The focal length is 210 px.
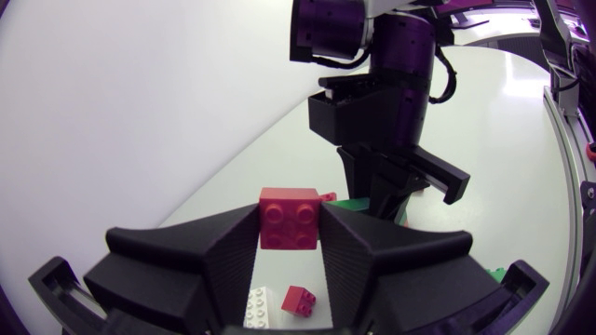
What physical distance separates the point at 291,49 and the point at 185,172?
0.633 meters

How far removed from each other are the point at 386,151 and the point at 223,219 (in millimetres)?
128

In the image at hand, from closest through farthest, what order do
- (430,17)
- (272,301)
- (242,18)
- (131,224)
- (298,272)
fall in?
1. (430,17)
2. (272,301)
3. (298,272)
4. (131,224)
5. (242,18)

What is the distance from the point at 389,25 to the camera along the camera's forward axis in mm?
123

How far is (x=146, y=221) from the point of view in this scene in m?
0.578

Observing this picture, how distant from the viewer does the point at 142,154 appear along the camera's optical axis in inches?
22.22

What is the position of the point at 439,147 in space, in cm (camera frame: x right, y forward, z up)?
(25.6, 29.3, 0.7)

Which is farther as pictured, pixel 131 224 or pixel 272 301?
pixel 131 224

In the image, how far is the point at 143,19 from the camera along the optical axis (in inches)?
19.05

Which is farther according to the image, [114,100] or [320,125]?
[114,100]

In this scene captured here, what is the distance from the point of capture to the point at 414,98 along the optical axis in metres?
0.131

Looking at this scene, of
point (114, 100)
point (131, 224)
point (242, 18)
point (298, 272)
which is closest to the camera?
point (298, 272)

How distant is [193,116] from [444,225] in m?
0.718

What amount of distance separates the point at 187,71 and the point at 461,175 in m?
0.744

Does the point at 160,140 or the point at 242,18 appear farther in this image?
the point at 242,18

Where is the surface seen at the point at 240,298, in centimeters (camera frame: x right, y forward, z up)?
(-1.8, 6.6, -5.7)

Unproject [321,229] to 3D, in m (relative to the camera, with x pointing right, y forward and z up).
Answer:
(0.017, 0.099, -0.038)

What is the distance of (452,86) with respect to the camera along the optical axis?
161 millimetres

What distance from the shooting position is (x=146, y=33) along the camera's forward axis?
1.653 feet

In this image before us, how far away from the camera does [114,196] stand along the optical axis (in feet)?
1.657

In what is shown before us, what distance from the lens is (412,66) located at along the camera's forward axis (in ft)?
0.406

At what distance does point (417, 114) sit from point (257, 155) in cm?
54.7

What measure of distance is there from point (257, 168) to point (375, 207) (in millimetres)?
435
